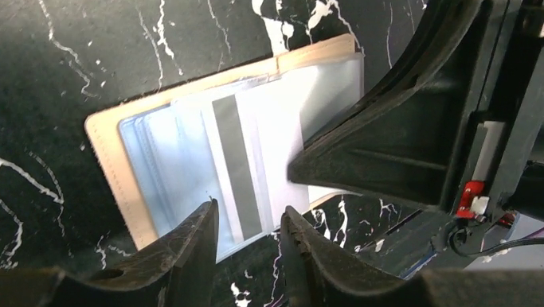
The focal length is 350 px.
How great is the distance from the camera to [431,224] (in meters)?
0.35

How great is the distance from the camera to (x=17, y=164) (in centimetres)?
13.5

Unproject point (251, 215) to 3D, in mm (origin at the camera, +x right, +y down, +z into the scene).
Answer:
(-12, 36, 197)

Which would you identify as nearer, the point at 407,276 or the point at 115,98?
the point at 115,98

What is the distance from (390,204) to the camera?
0.30 m

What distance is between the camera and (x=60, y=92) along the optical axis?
5.40 inches

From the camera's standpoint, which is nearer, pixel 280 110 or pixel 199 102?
pixel 199 102

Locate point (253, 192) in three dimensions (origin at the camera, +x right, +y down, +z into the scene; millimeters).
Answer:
(-11, 22, 193)

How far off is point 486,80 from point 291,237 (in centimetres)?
10.9

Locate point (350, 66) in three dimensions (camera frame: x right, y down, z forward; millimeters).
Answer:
(46, -51, 209)

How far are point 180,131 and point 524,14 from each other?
0.15 metres

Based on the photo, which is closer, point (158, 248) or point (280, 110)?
point (158, 248)

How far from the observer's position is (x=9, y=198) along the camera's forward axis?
0.445ft

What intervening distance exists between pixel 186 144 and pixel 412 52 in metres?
0.12

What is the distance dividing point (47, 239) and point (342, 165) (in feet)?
0.49

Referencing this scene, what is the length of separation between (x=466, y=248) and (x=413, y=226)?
11.9 cm

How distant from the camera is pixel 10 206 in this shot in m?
0.14

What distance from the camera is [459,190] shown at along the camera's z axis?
0.16 metres

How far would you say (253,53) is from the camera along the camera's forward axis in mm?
184

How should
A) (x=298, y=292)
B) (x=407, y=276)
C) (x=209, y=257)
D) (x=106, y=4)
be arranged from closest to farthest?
(x=298, y=292) → (x=209, y=257) → (x=106, y=4) → (x=407, y=276)

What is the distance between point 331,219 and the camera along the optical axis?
25.8 centimetres

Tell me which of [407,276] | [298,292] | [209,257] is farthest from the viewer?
[407,276]

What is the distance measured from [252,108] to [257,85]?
1.2cm
